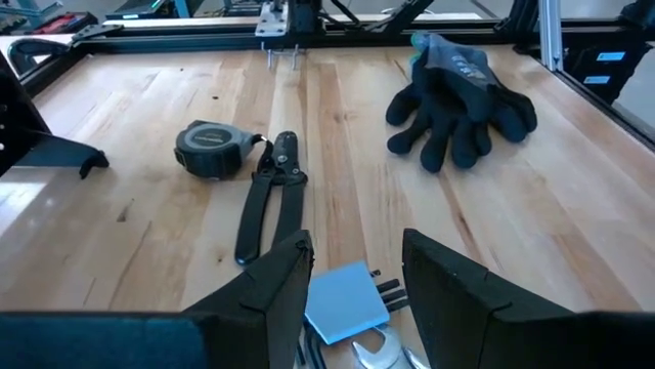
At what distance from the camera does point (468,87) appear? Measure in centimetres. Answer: 38
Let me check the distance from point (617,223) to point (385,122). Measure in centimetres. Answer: 23
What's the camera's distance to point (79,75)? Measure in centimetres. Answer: 48
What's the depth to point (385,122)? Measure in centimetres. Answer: 39
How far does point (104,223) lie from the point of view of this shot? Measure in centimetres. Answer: 27
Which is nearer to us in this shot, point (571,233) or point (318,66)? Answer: point (571,233)
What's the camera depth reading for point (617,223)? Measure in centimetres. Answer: 27
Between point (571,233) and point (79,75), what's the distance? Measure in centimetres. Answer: 64
